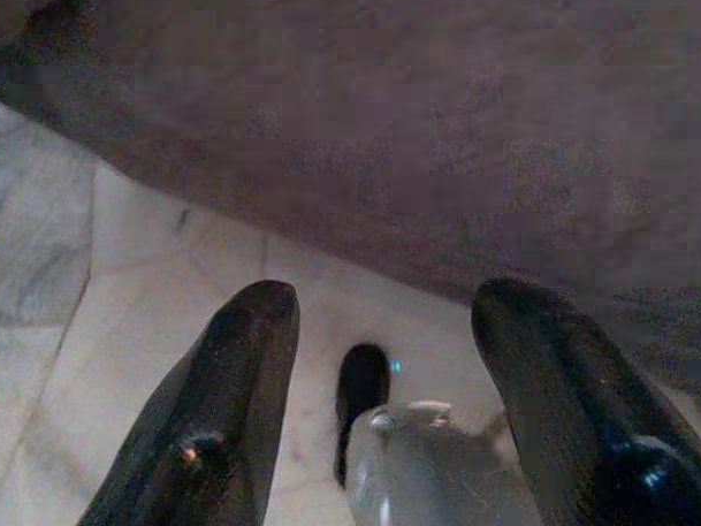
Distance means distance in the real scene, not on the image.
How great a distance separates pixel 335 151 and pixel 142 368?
1.791 feet

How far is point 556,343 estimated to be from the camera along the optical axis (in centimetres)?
7.0

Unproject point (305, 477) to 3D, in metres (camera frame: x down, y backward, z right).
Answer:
(0.296, -0.641, -0.063)

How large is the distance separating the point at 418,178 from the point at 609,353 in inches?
7.30

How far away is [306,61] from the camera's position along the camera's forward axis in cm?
22.9

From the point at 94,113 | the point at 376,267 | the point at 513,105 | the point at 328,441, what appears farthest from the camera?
the point at 328,441

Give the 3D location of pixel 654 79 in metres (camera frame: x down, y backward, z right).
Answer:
(-0.086, -0.216, 0.143)

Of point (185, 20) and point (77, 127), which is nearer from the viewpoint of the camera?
point (185, 20)

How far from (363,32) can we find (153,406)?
209 mm

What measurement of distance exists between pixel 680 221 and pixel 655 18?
0.098m

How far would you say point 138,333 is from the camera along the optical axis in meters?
0.658

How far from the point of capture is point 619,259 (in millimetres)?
247

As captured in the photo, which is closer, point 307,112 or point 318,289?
point 307,112

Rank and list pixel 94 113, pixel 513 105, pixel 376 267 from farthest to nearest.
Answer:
pixel 376 267
pixel 94 113
pixel 513 105

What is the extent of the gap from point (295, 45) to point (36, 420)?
2.197ft

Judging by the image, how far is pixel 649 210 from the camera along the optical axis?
0.762ft

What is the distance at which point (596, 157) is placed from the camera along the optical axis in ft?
0.741

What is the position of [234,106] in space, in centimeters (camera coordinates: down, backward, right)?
(-8.1, -24.0, -6.0)

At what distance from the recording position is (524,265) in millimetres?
264

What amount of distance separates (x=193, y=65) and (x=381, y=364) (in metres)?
0.488

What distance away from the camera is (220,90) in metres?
0.238

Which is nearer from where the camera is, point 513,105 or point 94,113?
point 513,105

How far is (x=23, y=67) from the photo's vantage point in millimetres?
243
